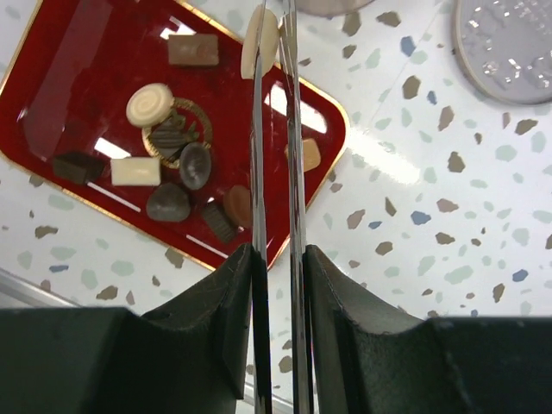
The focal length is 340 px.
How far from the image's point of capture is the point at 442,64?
0.916 feet

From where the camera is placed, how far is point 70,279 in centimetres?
29.3

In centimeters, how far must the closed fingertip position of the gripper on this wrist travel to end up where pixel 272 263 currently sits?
13.6

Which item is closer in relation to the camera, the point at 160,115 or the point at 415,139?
the point at 160,115

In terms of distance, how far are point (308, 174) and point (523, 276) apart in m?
0.234

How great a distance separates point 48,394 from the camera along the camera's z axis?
0.029m

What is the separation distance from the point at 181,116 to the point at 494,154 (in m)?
0.272

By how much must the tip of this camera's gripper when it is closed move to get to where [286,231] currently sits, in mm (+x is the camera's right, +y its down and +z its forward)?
(5, -2, 135)

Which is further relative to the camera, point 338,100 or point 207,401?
point 338,100

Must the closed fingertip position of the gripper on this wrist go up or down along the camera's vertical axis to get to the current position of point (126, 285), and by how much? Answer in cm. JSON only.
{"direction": "down", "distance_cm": 4.7}

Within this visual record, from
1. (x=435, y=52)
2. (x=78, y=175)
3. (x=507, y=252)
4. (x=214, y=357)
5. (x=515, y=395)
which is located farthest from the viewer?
(x=507, y=252)

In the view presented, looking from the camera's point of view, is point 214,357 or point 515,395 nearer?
point 515,395

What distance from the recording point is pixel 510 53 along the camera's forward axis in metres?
0.279

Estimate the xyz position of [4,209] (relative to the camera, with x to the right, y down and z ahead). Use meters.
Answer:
(-0.230, -0.003, 0.277)

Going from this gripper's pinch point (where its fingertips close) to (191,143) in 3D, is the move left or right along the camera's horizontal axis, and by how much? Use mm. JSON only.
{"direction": "left", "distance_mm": 68}

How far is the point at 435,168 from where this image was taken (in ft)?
0.975

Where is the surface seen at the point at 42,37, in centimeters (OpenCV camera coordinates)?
(-17.4, -12.7, 24.3)

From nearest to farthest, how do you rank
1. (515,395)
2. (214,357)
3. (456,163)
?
1. (515,395)
2. (214,357)
3. (456,163)

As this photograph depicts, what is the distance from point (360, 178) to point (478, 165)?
10.8cm

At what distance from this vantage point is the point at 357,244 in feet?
1.004

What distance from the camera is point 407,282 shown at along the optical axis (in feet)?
1.040

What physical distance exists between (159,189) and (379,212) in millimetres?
187

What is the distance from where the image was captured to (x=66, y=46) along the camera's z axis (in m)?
0.254

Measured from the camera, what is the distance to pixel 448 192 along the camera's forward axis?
0.992 feet

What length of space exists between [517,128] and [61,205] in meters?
0.396

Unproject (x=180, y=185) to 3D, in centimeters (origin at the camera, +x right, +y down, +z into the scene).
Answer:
(-8.5, -2.2, 28.1)

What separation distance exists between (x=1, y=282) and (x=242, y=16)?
30.0cm
